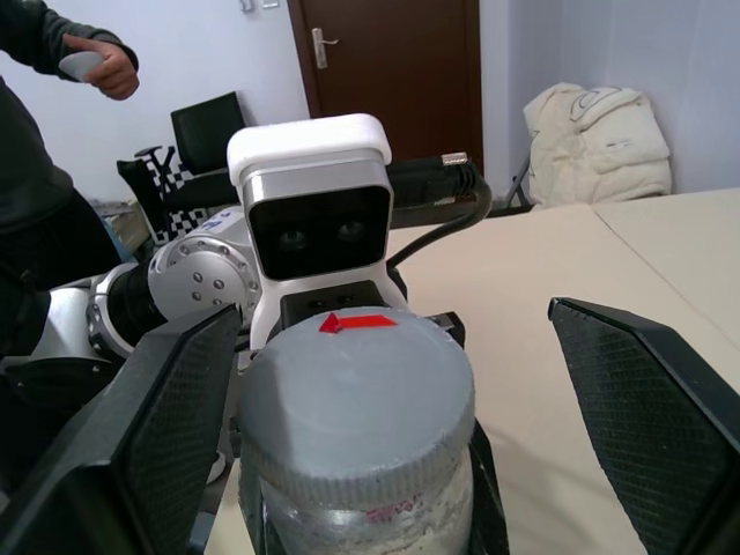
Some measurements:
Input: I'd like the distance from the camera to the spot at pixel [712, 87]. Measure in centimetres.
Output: Seen from the camera, the spot at pixel [712, 87] lies at a depth of 84.9 cm.
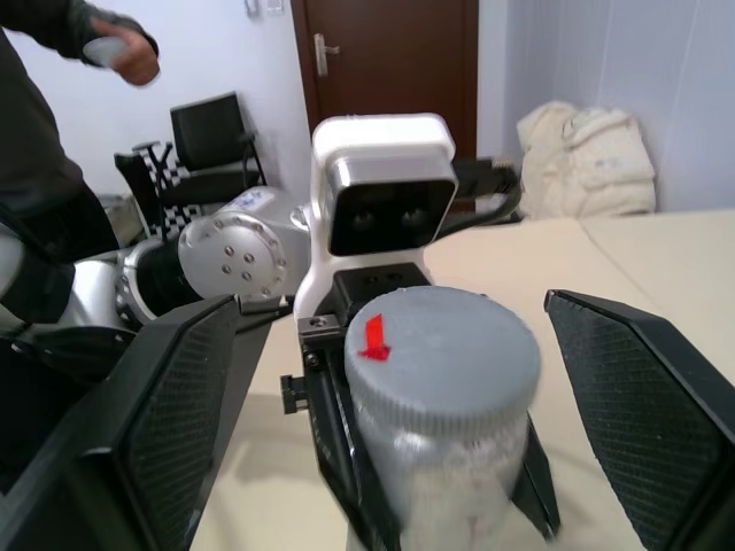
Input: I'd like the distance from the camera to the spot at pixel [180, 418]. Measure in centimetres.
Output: Seen from the camera, the spot at pixel [180, 418] lies at a depth of 6.9 cm.
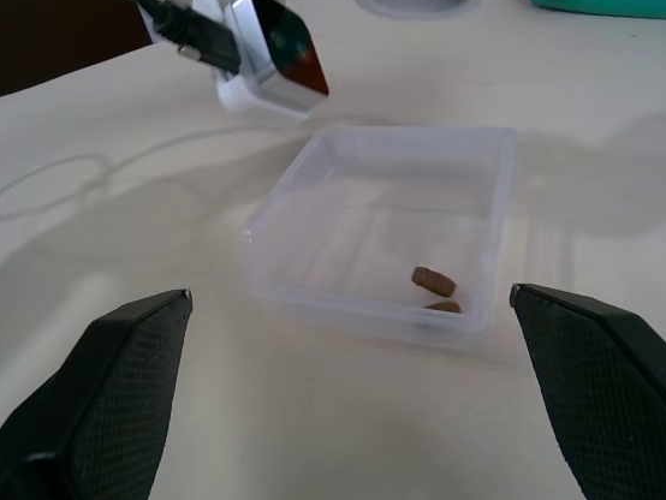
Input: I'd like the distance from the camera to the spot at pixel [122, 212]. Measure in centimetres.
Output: Seen from the camera, the spot at pixel [122, 212] lies at a depth of 31.3 cm.
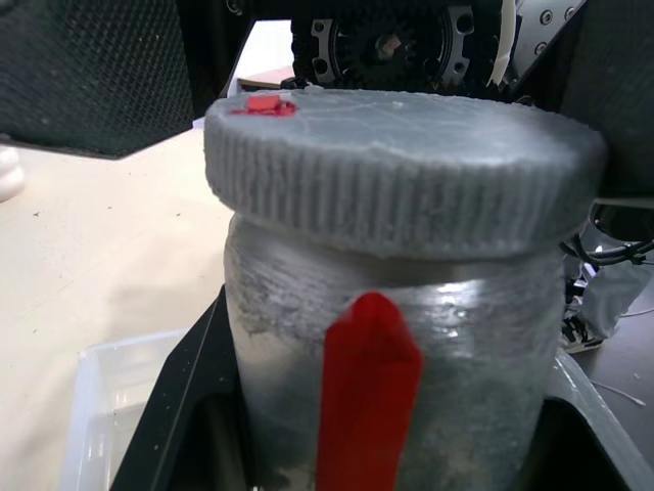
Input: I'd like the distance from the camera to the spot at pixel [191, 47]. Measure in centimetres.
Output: Seen from the camera, the spot at pixel [191, 47] lies at a depth of 8.3 cm.
